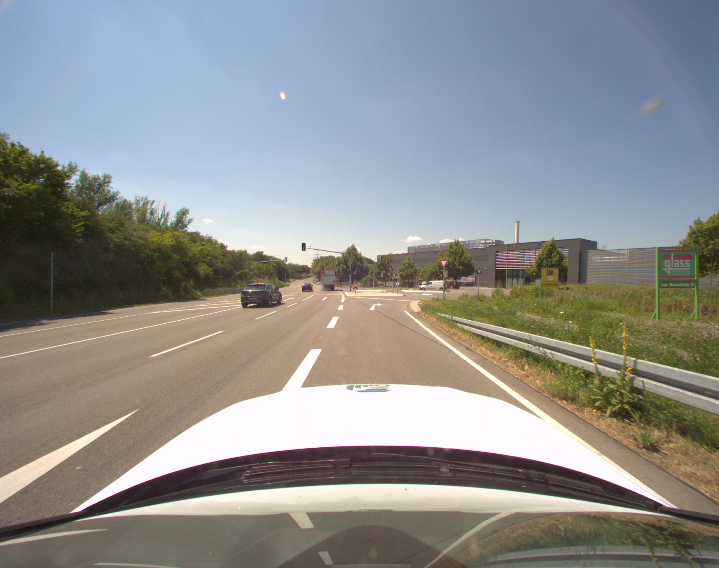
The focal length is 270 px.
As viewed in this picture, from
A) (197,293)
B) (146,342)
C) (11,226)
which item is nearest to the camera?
(146,342)

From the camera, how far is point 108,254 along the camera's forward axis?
22.5 metres

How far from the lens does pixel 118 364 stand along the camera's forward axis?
5156 mm

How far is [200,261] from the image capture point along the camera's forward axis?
124ft

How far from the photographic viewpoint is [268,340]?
7.16m

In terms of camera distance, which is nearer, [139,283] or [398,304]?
[398,304]

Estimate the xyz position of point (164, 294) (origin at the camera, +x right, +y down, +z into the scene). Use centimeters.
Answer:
(-1921, 115, 2580)

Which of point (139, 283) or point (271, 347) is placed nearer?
point (271, 347)

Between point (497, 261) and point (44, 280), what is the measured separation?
262 feet

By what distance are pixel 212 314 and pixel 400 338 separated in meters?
10.8

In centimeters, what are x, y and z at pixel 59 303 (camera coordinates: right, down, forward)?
(-1869, 129, 1647)

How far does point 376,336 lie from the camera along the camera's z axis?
24.7 ft

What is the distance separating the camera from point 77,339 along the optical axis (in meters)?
7.76

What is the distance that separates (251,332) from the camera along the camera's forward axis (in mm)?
8434

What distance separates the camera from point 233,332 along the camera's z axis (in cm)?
850

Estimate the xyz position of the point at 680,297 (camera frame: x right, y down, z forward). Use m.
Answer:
(26.66, 1.23, 22.74)

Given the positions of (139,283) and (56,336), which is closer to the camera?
(56,336)

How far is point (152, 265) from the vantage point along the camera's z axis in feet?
89.9

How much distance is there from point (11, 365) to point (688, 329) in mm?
18664

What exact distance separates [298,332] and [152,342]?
3.78 meters

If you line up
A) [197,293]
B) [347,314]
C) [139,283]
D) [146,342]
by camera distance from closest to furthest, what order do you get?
1. [146,342]
2. [347,314]
3. [139,283]
4. [197,293]

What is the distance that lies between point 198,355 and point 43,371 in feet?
7.71

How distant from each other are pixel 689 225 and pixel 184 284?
206ft
